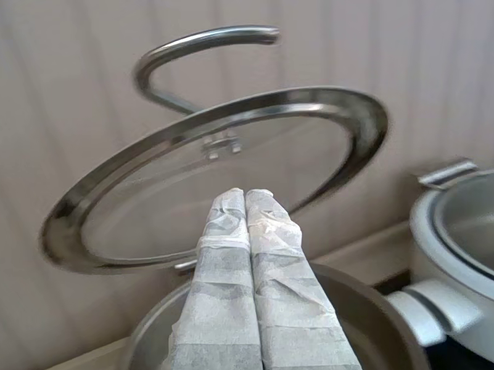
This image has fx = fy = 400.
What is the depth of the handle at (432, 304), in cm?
44.4
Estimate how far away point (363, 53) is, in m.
0.558
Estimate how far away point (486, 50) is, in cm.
63.2
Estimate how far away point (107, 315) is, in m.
0.600
